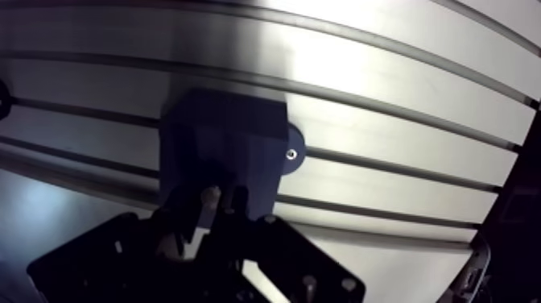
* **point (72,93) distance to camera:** 23 centimeters
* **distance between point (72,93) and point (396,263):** 36 centimeters
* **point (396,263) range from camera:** 29 centimeters
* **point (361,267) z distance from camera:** 30 centimeters
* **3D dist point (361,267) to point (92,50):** 33 centimeters
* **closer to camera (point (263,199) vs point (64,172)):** point (263,199)
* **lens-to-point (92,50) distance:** 21 centimeters
